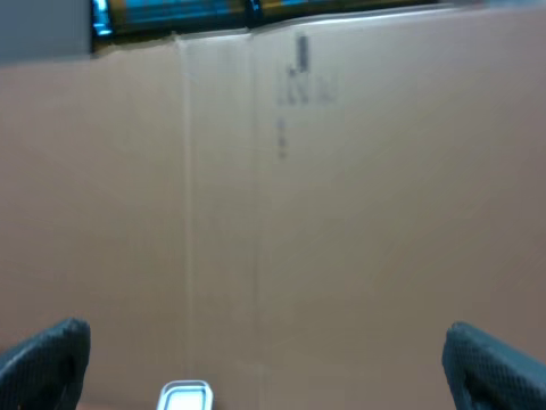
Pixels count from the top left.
[request] Looking at this photo, what's the depth of the surface at (515, 304)?
A. 235.5 cm B. 149.6 cm C. 95.0 cm D. 60.4 cm
[reply] D
[request] Give me the range from the camera to the surface at (185, 43).
A. 37.3 cm B. 9.6 cm C. 18.9 cm D. 73.4 cm
[reply] D
[request] In the actual world, the surface at (5, 281) is how far from the surface at (185, 43)?
A. 40.8 cm B. 69.7 cm
[reply] B
[request] How far is the surface at (317, 268) from me, looking through this camera?
A. 44.7 cm B. 67.9 cm
[reply] B
[request] dist the surface at (429, 32) to the surface at (400, 229)?
A. 58.1 cm B. 99.3 cm C. 33.9 cm D. 19.8 cm
[reply] C
[request] Estimate depth: the surface at (5, 281).
A. 168.0 cm B. 22.8 cm C. 44.4 cm D. 86.3 cm
[reply] D
